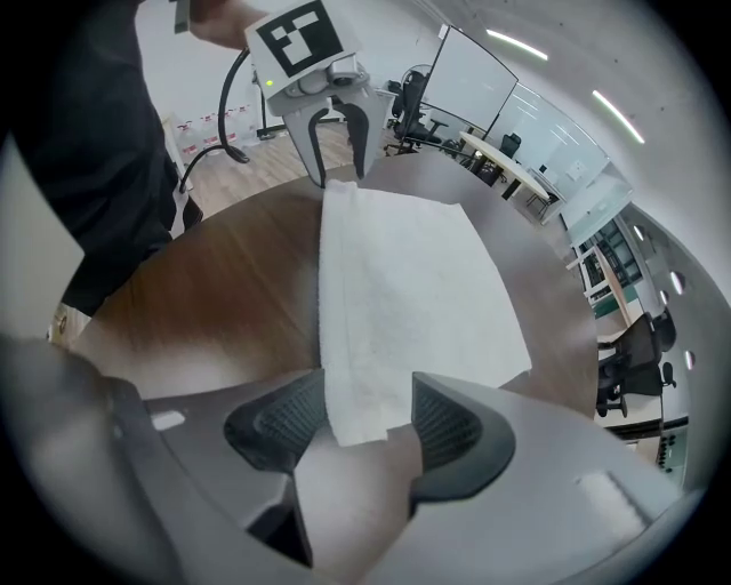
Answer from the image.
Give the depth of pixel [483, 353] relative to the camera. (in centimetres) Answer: 17 cm.
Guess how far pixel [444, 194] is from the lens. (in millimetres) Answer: 314 mm.
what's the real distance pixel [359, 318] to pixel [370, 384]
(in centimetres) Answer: 6 cm.
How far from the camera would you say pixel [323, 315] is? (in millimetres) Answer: 150 mm.
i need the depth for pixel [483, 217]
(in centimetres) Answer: 32 cm.
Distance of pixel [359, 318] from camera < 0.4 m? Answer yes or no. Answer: Yes.
